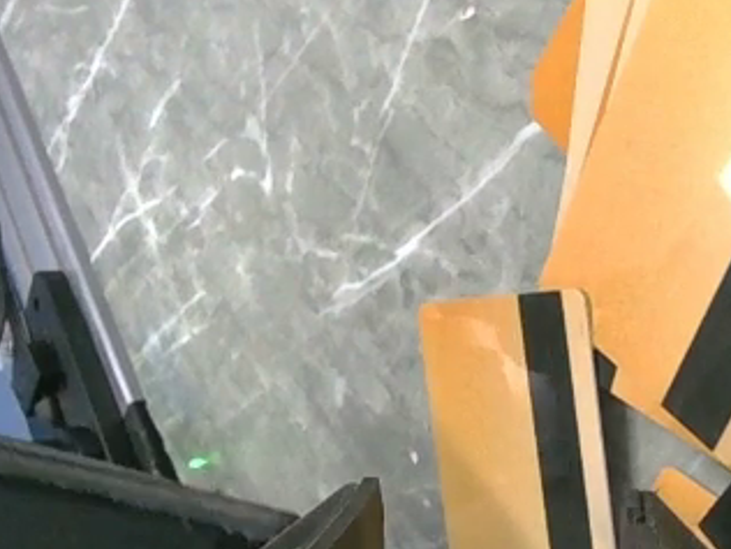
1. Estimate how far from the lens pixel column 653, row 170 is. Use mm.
162 mm
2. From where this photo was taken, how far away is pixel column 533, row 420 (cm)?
19.1 cm
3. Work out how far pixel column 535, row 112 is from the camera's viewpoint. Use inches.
7.7 in
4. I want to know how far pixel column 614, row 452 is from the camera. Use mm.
180 mm
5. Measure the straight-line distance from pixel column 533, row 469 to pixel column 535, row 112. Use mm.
69 mm
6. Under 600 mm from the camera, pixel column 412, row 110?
Yes
